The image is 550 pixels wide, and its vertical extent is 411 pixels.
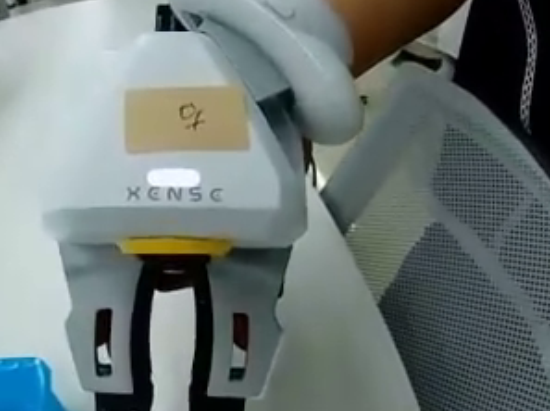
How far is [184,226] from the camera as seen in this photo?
0.256 ft

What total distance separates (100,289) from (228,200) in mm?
81

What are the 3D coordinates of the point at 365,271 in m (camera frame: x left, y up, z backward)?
(-0.094, -0.062, -0.389)

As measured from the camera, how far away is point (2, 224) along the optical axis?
30.6 centimetres

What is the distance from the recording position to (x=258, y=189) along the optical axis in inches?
3.10

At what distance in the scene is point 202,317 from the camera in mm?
143

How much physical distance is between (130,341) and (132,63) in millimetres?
100

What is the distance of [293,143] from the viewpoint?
0.108m

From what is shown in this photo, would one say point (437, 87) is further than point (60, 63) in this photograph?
No

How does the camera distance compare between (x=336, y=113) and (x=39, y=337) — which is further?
(x=39, y=337)

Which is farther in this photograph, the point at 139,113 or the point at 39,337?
the point at 39,337

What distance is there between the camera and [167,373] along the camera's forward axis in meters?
0.225

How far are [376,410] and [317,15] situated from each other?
0.232 m

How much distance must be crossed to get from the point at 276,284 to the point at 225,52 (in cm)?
8.5

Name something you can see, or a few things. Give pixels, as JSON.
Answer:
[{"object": "mesh office chair", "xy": [521, 395]}]

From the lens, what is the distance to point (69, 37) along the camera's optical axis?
0.836 metres

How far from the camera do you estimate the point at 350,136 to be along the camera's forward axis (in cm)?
10.0

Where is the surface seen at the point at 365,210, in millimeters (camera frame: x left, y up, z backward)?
(-89, -2, -378)
